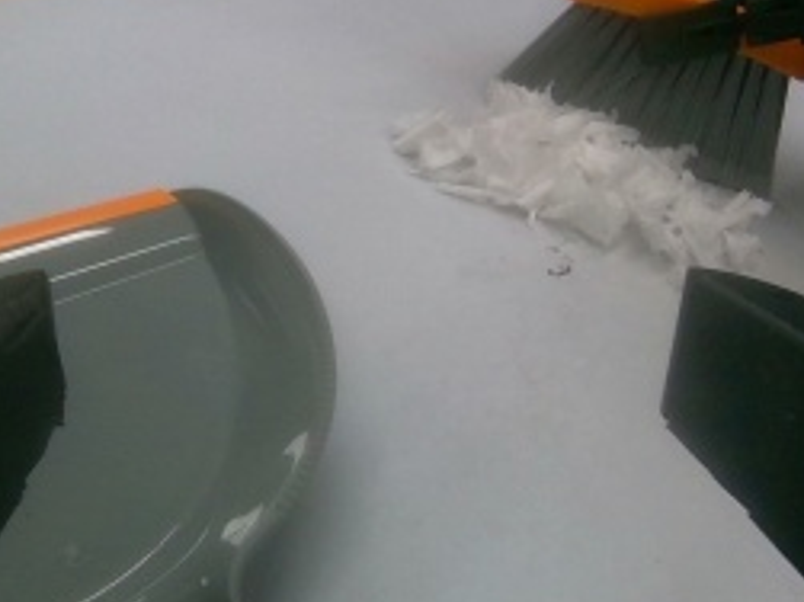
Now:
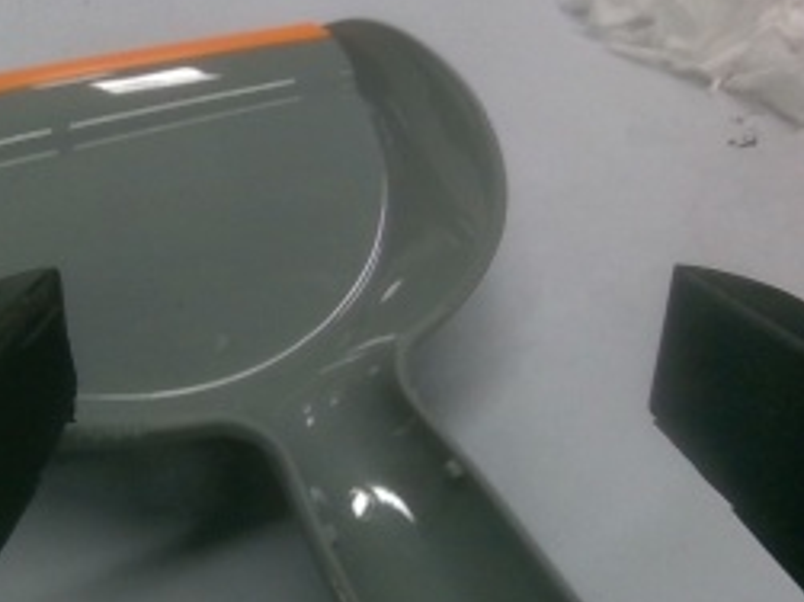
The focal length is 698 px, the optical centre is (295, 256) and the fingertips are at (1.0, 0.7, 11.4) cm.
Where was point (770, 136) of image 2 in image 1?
[581, 261]
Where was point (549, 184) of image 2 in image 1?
[389, 334]
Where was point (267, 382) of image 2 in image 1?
out of view
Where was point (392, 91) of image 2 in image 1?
[234, 257]
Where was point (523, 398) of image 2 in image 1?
[372, 566]
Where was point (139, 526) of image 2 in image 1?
out of view
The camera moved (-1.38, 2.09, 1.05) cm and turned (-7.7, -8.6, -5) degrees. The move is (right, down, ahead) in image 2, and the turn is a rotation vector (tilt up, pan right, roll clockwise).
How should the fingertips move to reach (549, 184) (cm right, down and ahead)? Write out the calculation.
Match in image 1: (389, 334)
Lens distortion: small
With the camera's turn undone = (389, 334) rotated by (7.7, 8.6, 5) degrees = (494, 254)
Disparity in y = 254 - 184 = 70 px
Pixels from centre = 254 - 256 = -2 px
Depth = (focal length × move down - pixels from centre × move ahead) / disparity = (698 × 2.09 - (-2) × 1.05) / 70 = (1458.82 - (-2.1)) / 70 = 1460.92 / 70 = 20.9 cm
Right of the camera = (x - centre x) × depth / focal length = (549 - 295) × 20.9 / 698 = 7.6 cm
Down from the camera = (y - centre y) × depth / focal length = (184 - 256) × 20.9 / 698 = -2.2 cm
From the fingertips = (right, down, depth) - fingertips = (7.6, -2.2, 20.9) - (1.0, 0.7, 11.4) = (6.6, -2.9, 9.5) cm
Between the fingers? no
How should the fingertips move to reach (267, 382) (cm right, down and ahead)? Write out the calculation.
Match in image 1: out of view, so can't triangulate
Depth ≈ 15.0 cm
Right of the camera = (x - centre x) × depth / focal length = (267 - 295) × 15.0 / 698 = -0.6 cm
Down from the camera = (y - centre y) × depth / focal length = (382 - 256) × 15.0 / 698 = 2.7 cm
From the fingertips = (right, down, depth) - fingertips = (-0.6, 2.7, 15.0) - (1.0, 0.7, 11.4) = (-1.6, 2.0, 3.6) cm
Between the fingers? no
